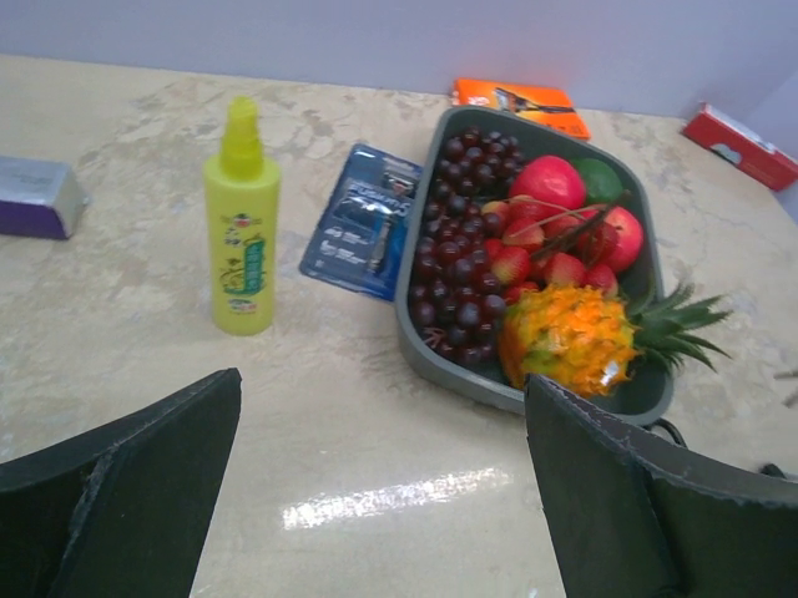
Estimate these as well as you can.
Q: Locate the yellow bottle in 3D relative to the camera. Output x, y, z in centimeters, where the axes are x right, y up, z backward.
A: -9.2, 7.0, -27.0
